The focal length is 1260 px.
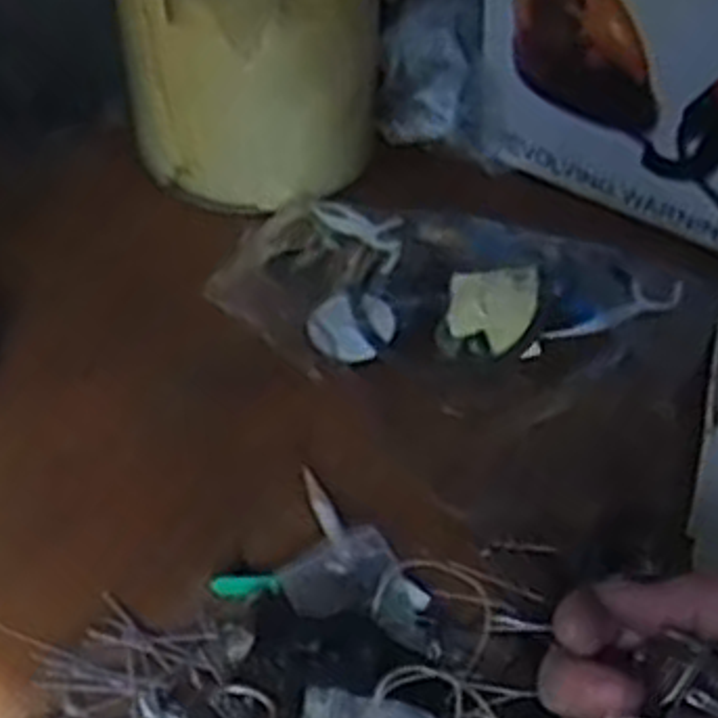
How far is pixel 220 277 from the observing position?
518 millimetres

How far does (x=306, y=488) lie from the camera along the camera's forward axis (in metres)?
0.491

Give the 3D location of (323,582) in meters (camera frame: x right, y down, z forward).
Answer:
(-0.013, 0.080, 0.446)

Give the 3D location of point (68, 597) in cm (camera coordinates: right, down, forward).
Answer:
(-10.7, 8.7, 45.4)

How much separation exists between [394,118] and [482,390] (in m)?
0.178

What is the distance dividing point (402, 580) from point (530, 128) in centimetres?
27.3

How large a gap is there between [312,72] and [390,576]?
25.6 centimetres

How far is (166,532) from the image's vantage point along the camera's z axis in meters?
0.481

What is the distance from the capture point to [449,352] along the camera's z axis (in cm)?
53.9

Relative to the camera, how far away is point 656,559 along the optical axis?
455 millimetres

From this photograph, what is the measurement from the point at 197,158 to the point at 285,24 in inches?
3.16

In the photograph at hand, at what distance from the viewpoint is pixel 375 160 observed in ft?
2.108

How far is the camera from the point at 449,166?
65.7 cm

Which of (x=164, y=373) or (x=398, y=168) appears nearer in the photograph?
(x=164, y=373)

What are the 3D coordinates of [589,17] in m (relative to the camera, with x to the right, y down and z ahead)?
(0.099, -0.145, 0.577)

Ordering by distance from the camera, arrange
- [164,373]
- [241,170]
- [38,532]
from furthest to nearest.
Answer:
[241,170]
[164,373]
[38,532]

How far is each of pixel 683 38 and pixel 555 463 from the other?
0.189 m

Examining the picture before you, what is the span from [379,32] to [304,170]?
0.079 metres

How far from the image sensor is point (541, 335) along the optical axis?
554 mm

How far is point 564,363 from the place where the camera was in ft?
1.733

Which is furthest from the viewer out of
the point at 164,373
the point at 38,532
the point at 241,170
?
the point at 241,170

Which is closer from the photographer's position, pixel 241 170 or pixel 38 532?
pixel 38 532
